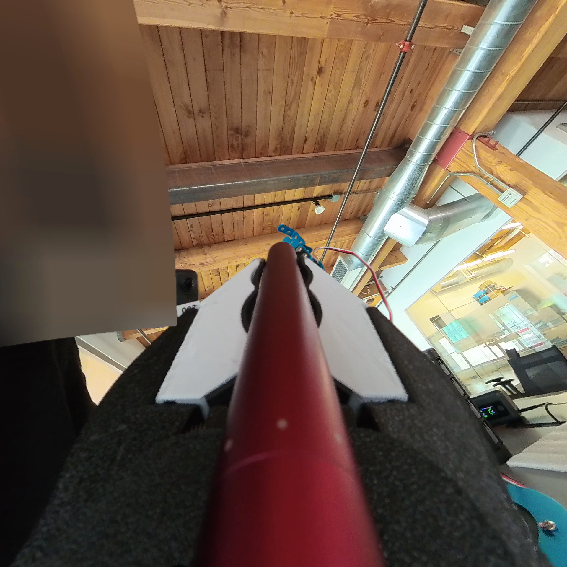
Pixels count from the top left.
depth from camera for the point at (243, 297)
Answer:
0.10 m
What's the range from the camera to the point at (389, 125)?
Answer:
2.61 m
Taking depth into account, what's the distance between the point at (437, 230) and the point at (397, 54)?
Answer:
1.73 m
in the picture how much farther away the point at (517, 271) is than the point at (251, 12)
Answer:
2.13 m
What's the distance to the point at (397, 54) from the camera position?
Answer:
2.06 m
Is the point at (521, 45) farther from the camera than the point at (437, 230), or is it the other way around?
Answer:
the point at (437, 230)
